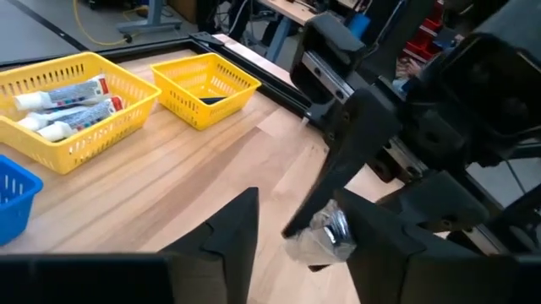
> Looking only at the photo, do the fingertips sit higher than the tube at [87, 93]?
No.
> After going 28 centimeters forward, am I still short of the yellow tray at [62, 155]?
No.
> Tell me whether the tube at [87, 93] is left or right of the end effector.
Left.
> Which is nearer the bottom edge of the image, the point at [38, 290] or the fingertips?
The point at [38, 290].
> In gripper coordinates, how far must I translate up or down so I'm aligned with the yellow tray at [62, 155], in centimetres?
3.2 centimeters down.
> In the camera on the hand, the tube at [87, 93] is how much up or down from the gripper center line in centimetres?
1.2 centimeters up.
